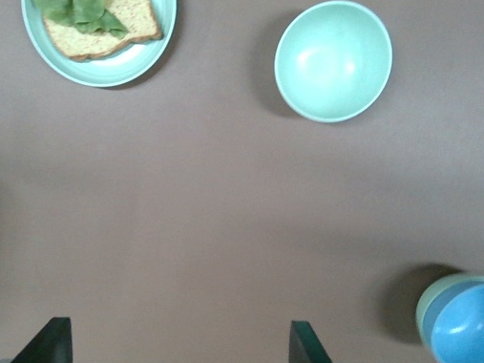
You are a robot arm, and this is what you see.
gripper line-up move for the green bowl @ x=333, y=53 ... 175 mm right; 222 mm up
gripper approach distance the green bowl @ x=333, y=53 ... 327 mm
